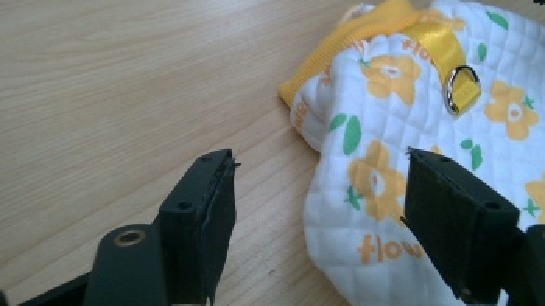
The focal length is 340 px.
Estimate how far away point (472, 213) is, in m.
0.07
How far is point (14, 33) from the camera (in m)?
0.19
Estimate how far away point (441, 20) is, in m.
0.16
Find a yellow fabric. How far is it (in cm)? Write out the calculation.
Position in the image: (393, 16)
Opposite edges: (279, 89), (409, 3)
Span in the image = √((409 − 279)² + (89 − 3)²) = 156 px
Actual span ≈ 8.6 cm
Depth = focal length × actual span / span in the image = 340 × 8.6 / 156 = 18.7 cm
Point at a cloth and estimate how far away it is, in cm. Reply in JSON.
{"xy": [531, 137], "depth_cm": 16.3}
